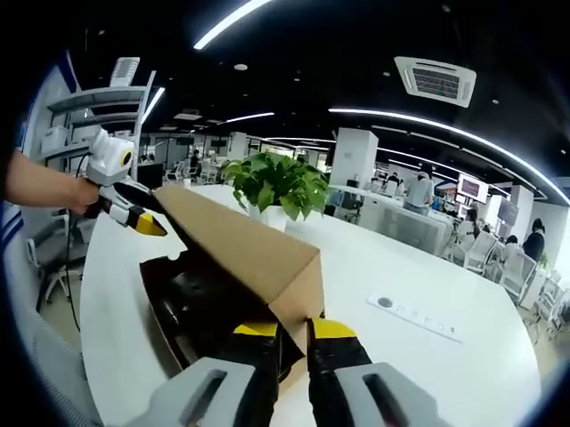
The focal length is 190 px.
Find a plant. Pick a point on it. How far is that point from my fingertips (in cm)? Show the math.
Where the fingertips would meet: pixel (309, 305), depth: about 12.8 cm
Plant: pixel (268, 178), depth: about 56.9 cm
Forward = object depth - fingertip depth = 56.9 - 12.8 = 44.1 cm
Right of the fingertips: about -8.9 cm
Down from the fingertips: about -21.4 cm
Total distance = sqrt(forward^2 + right^2 + down^2) = sqrt(44.1^2 + (-8.9)^2 + (-21.4)^2) = 49.8 cm
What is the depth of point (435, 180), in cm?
490.3
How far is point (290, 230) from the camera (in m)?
0.78
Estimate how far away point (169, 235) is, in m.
0.56
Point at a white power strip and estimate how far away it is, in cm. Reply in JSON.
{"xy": [398, 309], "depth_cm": 38.0}
